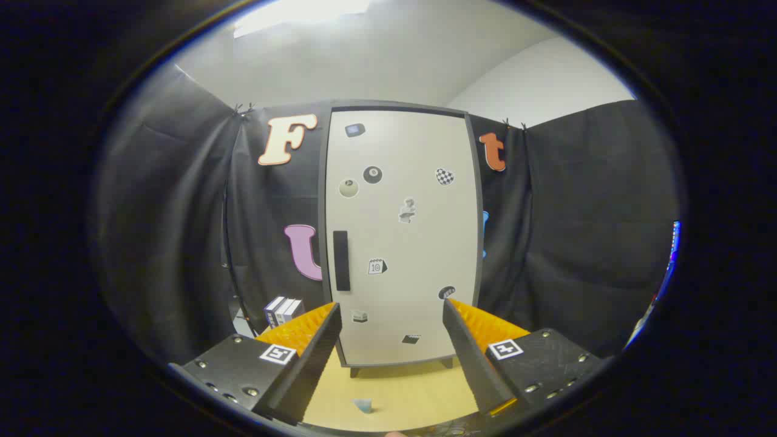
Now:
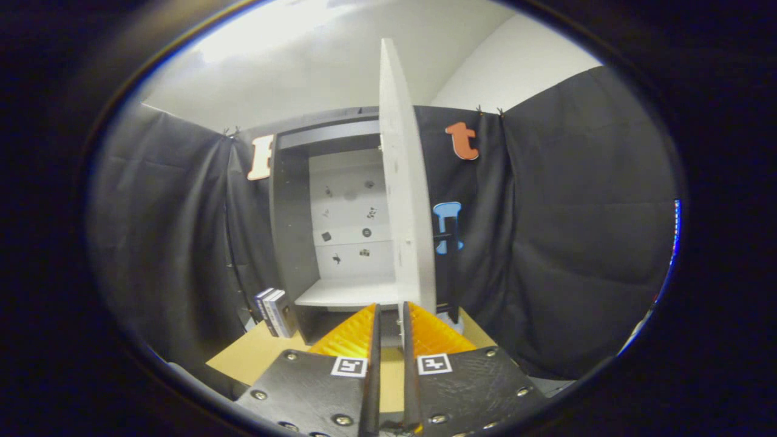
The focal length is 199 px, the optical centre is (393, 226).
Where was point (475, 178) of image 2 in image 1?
[500, 189]
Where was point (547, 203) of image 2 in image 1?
[563, 218]
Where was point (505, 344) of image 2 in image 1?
hidden
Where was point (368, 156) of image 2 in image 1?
hidden
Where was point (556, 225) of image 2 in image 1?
[570, 238]
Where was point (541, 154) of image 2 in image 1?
[561, 172]
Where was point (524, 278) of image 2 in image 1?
[534, 287]
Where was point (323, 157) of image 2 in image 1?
hidden
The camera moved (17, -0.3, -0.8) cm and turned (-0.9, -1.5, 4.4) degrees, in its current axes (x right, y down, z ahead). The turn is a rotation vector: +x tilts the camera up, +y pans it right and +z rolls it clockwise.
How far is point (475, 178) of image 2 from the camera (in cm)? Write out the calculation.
In image 1: (500, 189)
Lens distortion: too large to triangulate
Estimated depth ≈ 100.2 cm
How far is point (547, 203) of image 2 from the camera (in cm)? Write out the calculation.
In image 1: (563, 218)
Lens distortion: too large to triangulate
Estimated depth ≈ 77.6 cm
